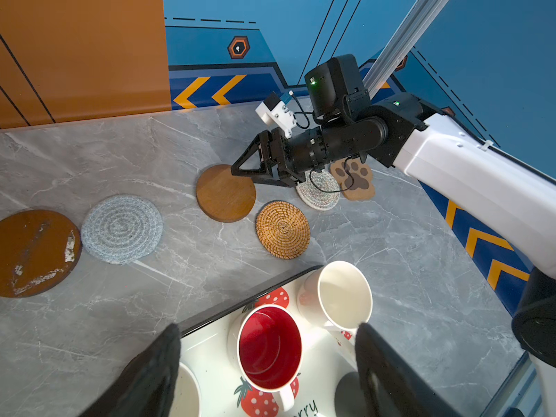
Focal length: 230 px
nearer to lens (the red-inside cup seen at (269, 348) / the paw coaster seen at (358, 176)) = red-inside cup
depth of the scuffed brown disc seen at (25, 253) (cm) = 29
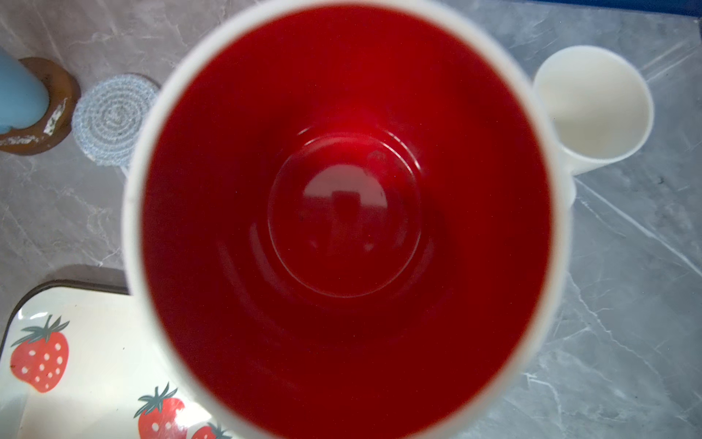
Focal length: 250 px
nearer to lens (pixel (325, 181) / pixel (599, 361)) = pixel (325, 181)
depth of the cream white mug seen at (596, 106) (cm) = 19
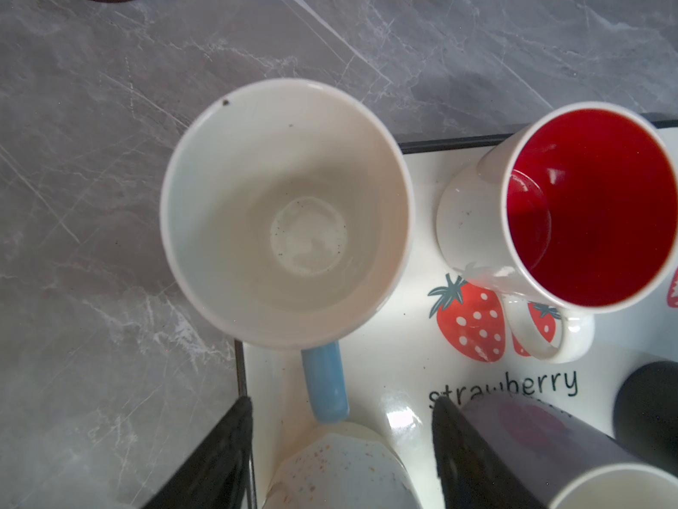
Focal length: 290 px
nearer to lens (pixel (618, 450) / pixel (664, 19)) = pixel (618, 450)
depth of the light blue cup seen at (286, 210) (cm) = 20
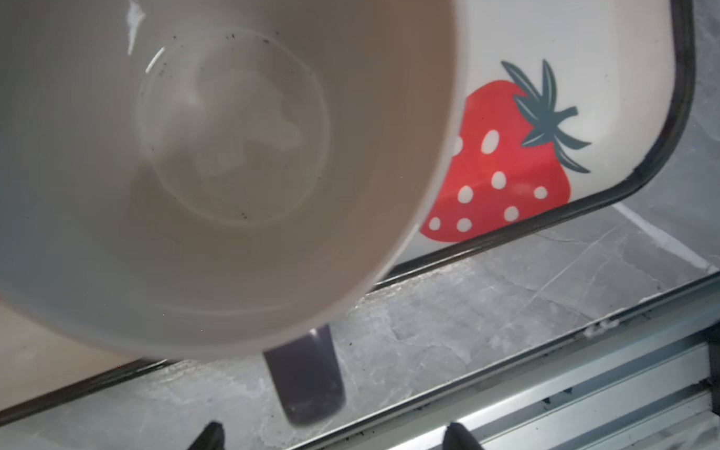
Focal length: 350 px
nearer to lens (the lavender cup seen at (149, 142) / pixel (532, 331)) = lavender cup seen at (149, 142)
depth of pixel (527, 221) (cm) = 15
